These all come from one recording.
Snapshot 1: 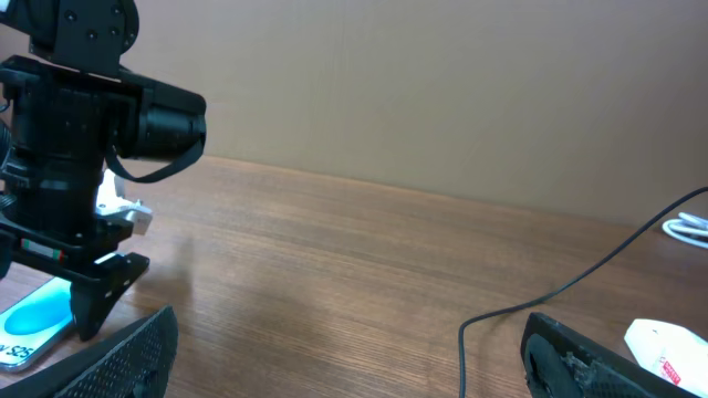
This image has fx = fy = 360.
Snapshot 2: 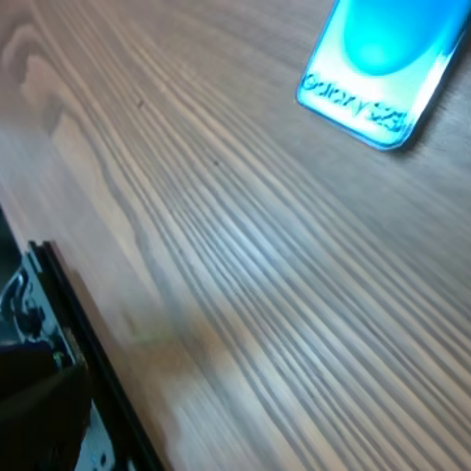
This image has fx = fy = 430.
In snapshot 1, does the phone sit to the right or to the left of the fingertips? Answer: left
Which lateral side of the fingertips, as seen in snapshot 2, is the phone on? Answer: right
